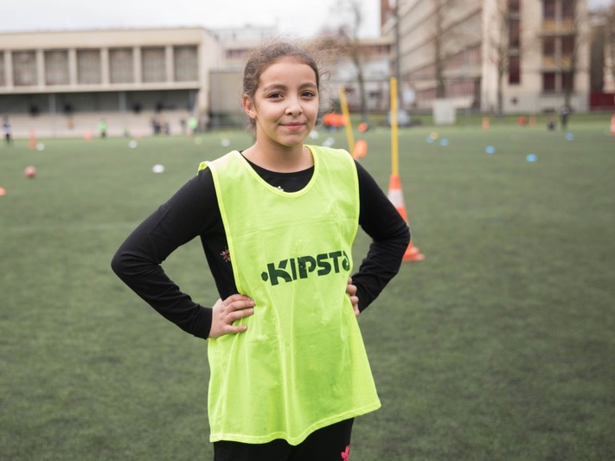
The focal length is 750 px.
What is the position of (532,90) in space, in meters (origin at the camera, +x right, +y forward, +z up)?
(19.67, 65.79, 12.26)

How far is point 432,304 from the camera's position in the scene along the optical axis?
6.13m

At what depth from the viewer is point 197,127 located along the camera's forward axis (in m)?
59.5

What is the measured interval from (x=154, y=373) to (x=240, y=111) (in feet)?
8.65

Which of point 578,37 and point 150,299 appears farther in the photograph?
point 578,37

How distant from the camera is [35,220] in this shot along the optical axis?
433 inches

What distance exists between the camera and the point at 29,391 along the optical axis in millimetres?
4378

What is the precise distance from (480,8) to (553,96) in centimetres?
1262

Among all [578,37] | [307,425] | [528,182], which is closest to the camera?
[307,425]

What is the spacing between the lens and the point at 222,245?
2.14 m

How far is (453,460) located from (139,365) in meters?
2.19

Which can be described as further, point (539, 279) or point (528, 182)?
point (528, 182)

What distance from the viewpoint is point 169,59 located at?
7181cm

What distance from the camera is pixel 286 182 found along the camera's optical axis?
2.13m

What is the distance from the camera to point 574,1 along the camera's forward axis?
62835 millimetres

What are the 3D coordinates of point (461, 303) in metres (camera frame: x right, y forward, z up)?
(1.26, 6.15, -0.59)

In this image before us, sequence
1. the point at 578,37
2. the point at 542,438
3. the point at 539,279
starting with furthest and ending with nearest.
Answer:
1. the point at 578,37
2. the point at 539,279
3. the point at 542,438

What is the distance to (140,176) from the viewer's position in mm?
17777

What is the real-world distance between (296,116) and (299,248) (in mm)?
370

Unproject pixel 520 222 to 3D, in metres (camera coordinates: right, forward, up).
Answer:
(2.85, 10.07, 0.10)

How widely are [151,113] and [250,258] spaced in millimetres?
72146

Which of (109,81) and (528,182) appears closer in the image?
(528,182)

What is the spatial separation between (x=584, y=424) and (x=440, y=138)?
105 feet
